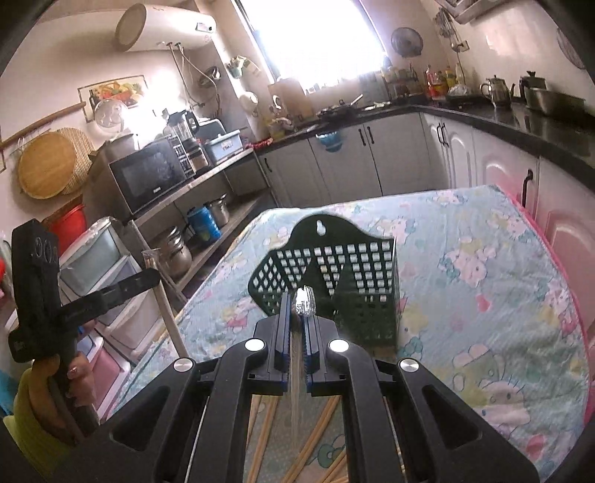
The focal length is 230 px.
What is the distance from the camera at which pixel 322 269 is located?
30.9 cm

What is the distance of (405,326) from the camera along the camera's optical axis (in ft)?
0.873

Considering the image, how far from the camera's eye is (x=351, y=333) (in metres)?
0.263

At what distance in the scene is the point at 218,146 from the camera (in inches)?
54.11

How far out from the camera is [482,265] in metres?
0.275

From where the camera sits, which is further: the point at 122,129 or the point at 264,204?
the point at 264,204

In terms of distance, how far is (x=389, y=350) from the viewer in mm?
248

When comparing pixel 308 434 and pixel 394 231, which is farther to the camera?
pixel 394 231

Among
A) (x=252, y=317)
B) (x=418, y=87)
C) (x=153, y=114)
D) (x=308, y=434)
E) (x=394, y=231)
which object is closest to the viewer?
(x=308, y=434)

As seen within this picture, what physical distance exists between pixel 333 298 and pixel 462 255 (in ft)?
0.864

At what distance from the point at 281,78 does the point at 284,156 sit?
960 millimetres

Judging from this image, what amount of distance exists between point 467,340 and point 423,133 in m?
1.494

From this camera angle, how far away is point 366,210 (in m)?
0.563

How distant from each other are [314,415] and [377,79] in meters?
2.180

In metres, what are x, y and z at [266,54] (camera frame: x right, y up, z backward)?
(-0.290, 1.906, -1.677)

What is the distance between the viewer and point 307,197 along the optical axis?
180.0cm

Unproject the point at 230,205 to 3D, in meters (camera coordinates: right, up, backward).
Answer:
(-0.518, 0.308, -1.741)

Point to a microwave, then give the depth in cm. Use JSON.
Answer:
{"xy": [149, 178], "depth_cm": 87.1}
